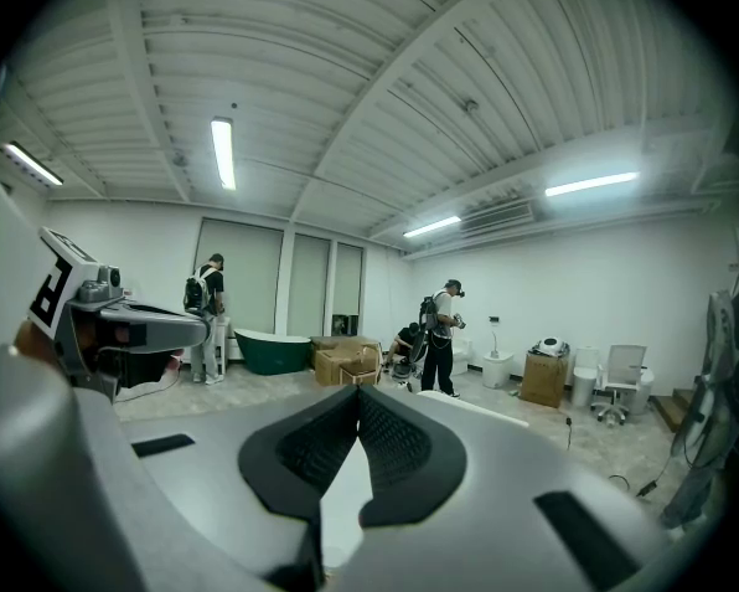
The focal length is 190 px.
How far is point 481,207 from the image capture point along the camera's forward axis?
275.9cm

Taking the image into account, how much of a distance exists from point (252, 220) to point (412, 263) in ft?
13.430

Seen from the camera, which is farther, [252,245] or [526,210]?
[252,245]

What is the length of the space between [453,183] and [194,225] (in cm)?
448.5

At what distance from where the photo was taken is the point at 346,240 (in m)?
4.259

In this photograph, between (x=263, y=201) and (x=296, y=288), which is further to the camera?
(x=296, y=288)

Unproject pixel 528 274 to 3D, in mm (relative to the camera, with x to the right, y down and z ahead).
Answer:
(2793, -359, 2727)

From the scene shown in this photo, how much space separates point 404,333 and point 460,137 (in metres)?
3.160

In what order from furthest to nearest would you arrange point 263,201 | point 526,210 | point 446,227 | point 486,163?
point 446,227 > point 263,201 > point 526,210 > point 486,163

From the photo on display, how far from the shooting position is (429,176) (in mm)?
2244

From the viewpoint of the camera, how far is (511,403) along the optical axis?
203.9 cm

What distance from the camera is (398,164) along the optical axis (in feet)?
6.785

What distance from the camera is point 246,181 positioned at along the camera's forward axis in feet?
7.479

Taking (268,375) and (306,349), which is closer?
(268,375)

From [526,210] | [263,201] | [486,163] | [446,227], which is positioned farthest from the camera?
[446,227]

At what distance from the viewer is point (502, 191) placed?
222.2 centimetres

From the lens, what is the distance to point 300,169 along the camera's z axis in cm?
215.6

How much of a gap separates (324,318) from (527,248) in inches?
166.18

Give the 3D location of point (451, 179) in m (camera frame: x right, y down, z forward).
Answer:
(1.148, -1.603, 2.231)

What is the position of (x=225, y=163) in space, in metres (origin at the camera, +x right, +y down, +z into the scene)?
(-1.540, -1.425, 1.437)

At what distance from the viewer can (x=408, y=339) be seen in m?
3.536

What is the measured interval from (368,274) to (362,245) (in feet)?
2.442

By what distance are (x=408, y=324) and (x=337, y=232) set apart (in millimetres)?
3012
